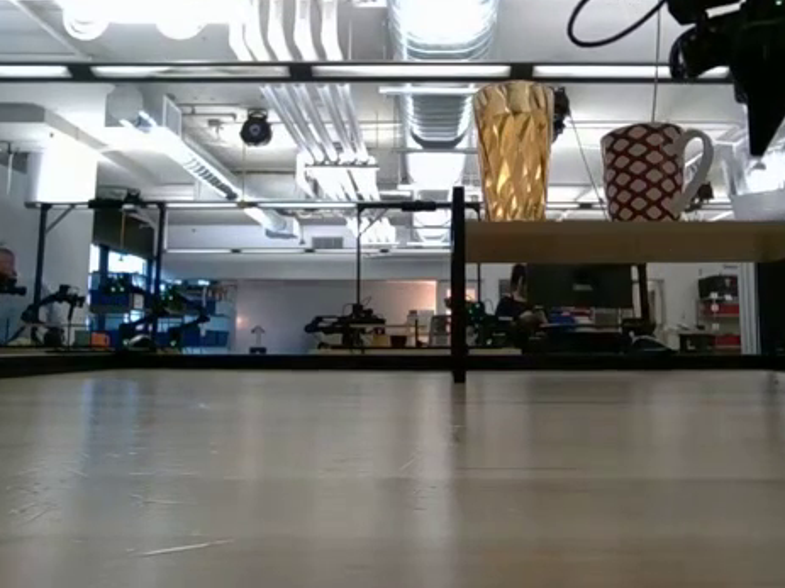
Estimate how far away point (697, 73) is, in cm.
59.3
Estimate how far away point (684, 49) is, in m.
0.554
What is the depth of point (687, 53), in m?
0.560
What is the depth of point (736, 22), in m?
0.538
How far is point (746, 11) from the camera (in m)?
0.532
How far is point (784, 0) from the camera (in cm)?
51.2
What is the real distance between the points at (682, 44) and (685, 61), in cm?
1.7
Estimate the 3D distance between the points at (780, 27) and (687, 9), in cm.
15.8
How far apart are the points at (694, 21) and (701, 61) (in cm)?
4.2
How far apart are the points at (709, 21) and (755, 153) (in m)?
0.135
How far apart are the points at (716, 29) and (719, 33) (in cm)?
0.5
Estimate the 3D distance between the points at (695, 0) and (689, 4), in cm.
0.8
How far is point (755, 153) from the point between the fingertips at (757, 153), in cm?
0.6
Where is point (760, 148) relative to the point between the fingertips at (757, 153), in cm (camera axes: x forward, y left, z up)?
-0.7, 0.1, 0.3
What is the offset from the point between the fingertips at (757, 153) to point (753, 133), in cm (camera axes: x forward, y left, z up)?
-0.8, 0.8, 1.8
